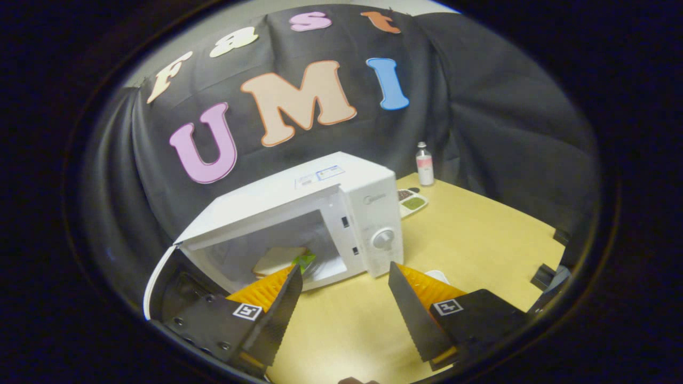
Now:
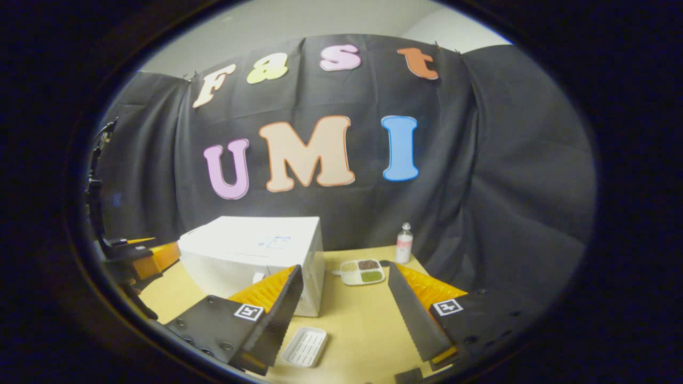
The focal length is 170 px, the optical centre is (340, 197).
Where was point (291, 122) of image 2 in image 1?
[276, 72]
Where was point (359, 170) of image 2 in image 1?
[357, 105]
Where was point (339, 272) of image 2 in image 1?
hidden
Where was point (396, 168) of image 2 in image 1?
[390, 99]
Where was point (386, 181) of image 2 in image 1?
[385, 111]
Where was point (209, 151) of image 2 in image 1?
[176, 135]
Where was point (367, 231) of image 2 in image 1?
hidden
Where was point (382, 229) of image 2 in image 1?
[394, 159]
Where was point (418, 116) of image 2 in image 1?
[394, 58]
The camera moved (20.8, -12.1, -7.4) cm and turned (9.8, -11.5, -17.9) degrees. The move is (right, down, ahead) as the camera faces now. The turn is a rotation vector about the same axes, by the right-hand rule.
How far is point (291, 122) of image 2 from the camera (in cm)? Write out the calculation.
In image 1: (276, 72)
Lens distortion: too large to triangulate
Depth by eye ≈ 59.0 cm
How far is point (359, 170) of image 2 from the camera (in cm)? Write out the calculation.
In image 1: (357, 105)
Lens distortion: too large to triangulate
Depth by eye ≈ 64.8 cm
